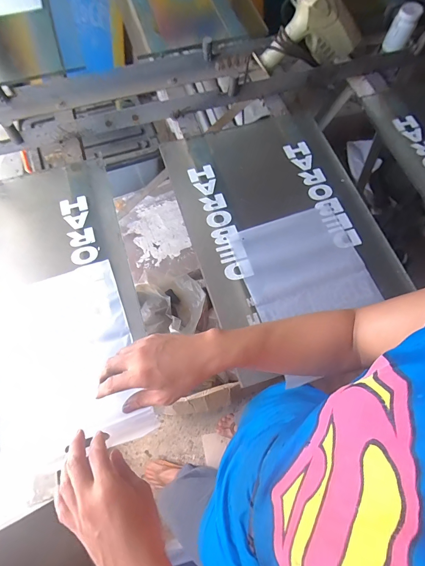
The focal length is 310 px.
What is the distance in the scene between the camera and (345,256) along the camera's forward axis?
26.37 inches

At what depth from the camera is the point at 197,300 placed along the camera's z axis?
1123 mm

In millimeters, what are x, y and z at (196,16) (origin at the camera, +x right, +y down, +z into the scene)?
(-58, -934, 1112)

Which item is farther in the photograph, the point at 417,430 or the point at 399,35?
the point at 399,35

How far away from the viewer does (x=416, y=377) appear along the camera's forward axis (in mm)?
246

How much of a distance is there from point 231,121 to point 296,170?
61.1cm

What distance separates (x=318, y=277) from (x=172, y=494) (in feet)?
2.11

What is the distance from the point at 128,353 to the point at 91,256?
0.35 metres

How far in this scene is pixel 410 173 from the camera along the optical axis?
0.79 metres

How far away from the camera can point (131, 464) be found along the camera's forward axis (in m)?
1.26

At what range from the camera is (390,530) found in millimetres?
214

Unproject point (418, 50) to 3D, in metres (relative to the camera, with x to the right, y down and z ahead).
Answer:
(0.587, -0.662, 0.921)

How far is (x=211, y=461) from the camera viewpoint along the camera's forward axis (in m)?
1.26

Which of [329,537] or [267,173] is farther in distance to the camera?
[267,173]

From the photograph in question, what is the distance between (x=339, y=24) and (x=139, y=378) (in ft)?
3.26

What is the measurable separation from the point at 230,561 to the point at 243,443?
0.17 metres

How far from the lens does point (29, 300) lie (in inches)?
24.35

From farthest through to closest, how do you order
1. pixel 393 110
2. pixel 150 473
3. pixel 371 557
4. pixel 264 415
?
1. pixel 150 473
2. pixel 393 110
3. pixel 264 415
4. pixel 371 557

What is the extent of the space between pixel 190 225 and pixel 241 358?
1.265ft

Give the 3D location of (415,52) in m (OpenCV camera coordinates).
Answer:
(0.581, -0.660, 0.924)

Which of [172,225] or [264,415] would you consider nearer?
[264,415]

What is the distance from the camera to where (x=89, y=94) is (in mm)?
847

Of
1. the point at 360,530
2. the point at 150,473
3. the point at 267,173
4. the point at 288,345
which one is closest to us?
the point at 360,530
